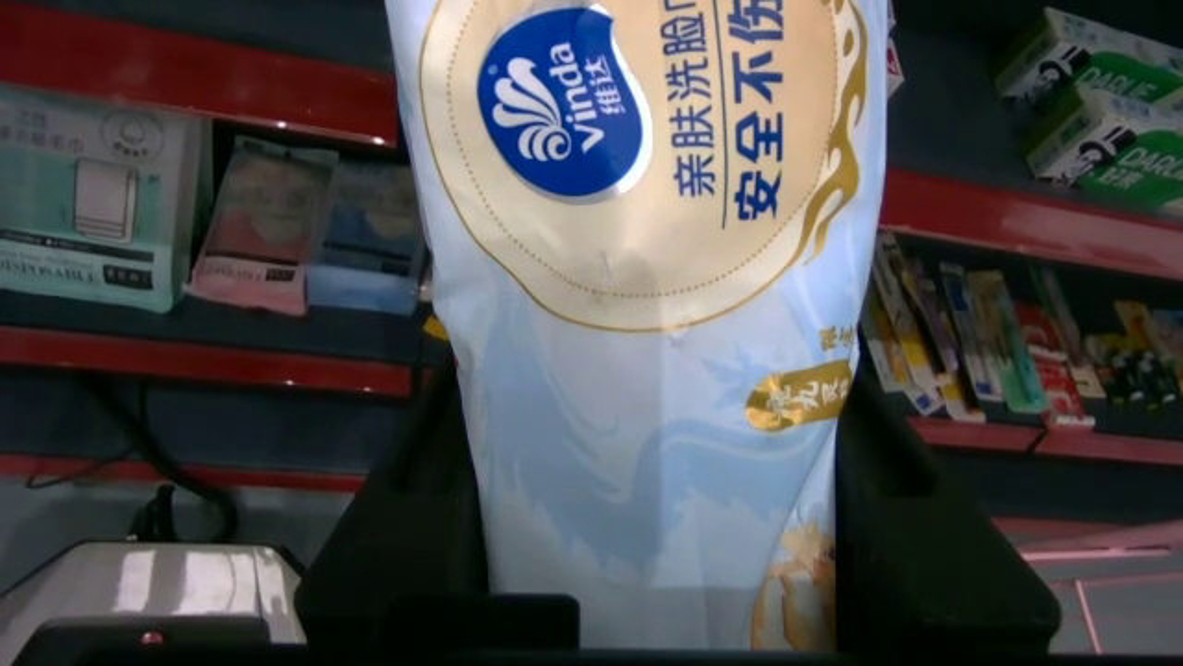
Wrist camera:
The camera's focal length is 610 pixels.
Check whether the pale pouch near 278,182 measures more than 4.7cm from side to side.
Answer: Yes
how far is the white-and-blue package near 363,274 from the pale pouch near 278,182 in real life
(Unit: centimeters) No need to be exact.
Answer: Approx. 16cm
I need to know which is nearer the camera, the wipes pack near 104,178 or the pale pouch near 278,182.
Answer: The wipes pack
